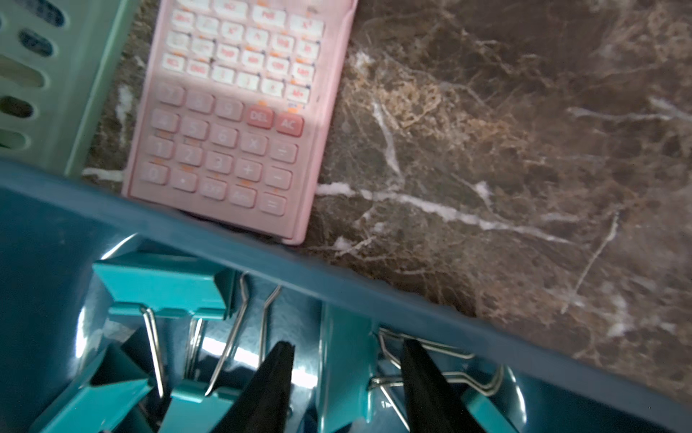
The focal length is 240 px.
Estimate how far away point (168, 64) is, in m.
0.10
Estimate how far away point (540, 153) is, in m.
0.12
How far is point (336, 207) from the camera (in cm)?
11.8
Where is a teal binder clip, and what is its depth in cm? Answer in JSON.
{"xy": [347, 341], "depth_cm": 10.6}
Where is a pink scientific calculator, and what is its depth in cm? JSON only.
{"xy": [243, 73], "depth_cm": 10.1}
